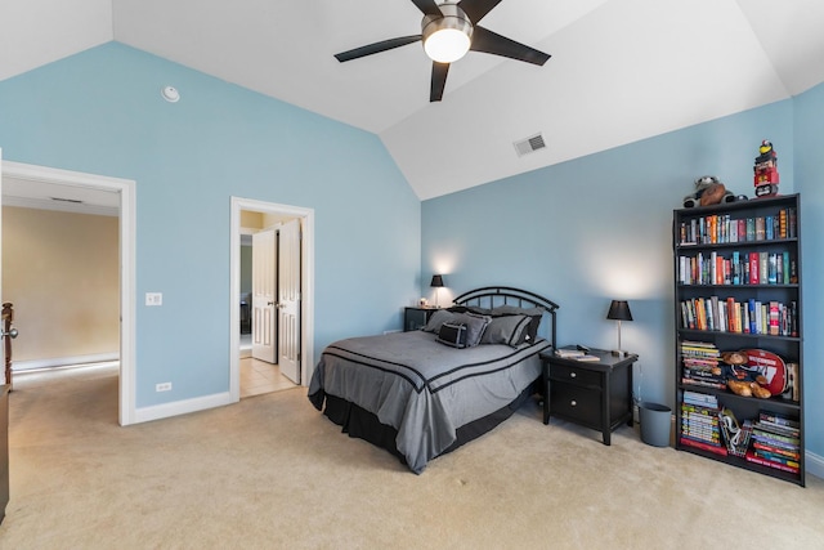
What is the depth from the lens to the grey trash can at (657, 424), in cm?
287.7
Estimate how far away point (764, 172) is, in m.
2.424
